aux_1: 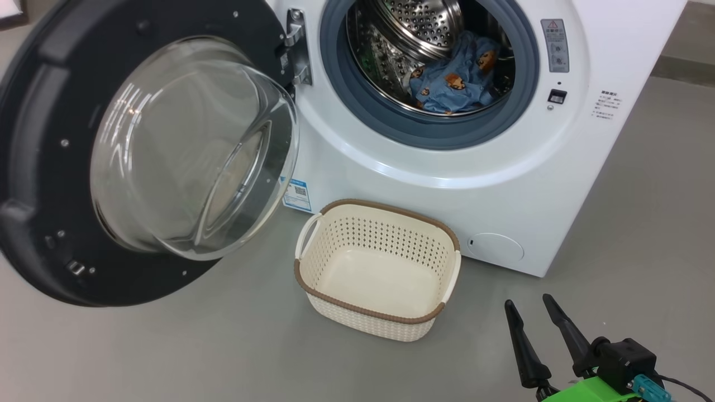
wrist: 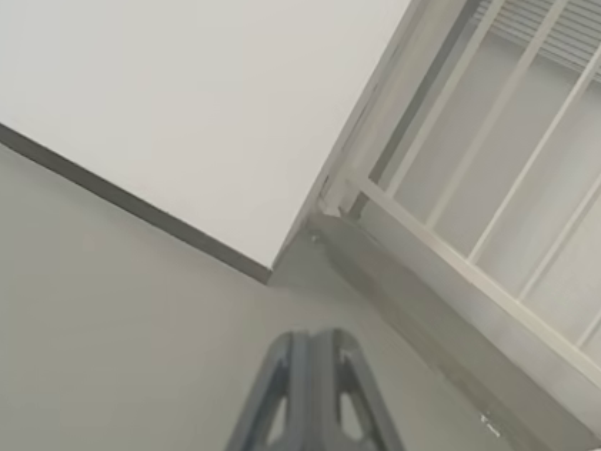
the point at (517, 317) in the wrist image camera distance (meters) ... 1.33
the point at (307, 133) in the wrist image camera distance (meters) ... 1.41
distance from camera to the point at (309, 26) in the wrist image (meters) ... 1.37
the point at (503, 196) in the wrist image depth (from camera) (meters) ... 1.41
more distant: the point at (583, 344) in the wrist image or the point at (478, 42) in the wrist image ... point at (478, 42) in the wrist image
